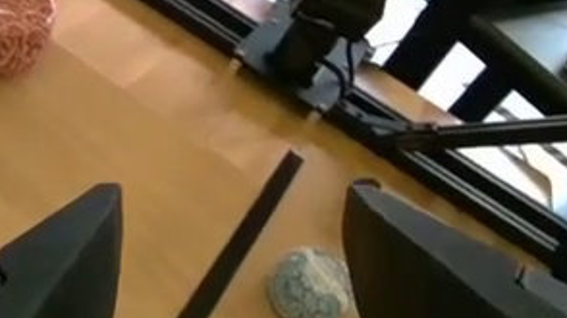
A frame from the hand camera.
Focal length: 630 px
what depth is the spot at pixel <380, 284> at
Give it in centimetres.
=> About 10 centimetres.
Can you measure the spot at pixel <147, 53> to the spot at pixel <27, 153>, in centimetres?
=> About 37 centimetres.
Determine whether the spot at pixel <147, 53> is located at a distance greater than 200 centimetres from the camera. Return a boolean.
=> False
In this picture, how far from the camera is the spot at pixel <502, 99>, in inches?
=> About 42 inches.
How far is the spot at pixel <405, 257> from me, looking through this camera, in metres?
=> About 0.09 metres.
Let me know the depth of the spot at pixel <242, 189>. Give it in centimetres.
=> About 38 centimetres.
